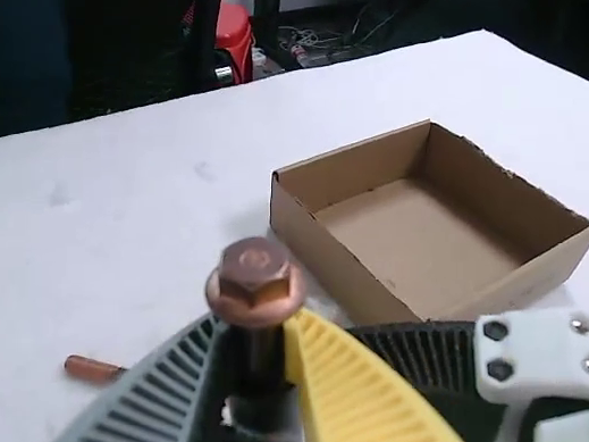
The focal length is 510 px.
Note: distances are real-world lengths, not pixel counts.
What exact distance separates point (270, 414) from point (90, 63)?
0.666 metres

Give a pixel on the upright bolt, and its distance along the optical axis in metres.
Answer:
(253, 273), 0.103 metres

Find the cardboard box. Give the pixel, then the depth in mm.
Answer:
(313,235), 335 mm

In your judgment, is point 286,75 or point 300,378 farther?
point 286,75

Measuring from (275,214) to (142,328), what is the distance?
0.117 meters

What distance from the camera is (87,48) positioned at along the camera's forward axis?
2.139 feet

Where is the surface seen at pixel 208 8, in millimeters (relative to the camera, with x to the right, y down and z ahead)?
(-128, -315, 752)

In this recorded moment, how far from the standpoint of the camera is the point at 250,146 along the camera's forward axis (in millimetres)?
436

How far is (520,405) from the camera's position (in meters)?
0.116

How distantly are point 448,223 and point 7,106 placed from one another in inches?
16.53

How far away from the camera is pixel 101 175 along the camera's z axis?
1.295 ft

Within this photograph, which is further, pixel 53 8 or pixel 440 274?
pixel 53 8

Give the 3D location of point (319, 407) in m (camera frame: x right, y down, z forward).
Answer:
(0.004, 0.032, 0.090)

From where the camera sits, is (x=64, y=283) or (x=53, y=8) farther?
(x=53, y=8)

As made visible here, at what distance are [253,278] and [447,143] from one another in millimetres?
332

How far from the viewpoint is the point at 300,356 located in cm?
10.4

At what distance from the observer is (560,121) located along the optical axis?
505 mm

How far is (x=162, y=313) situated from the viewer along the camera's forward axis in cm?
30.5

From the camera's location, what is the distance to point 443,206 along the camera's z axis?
1.292 feet
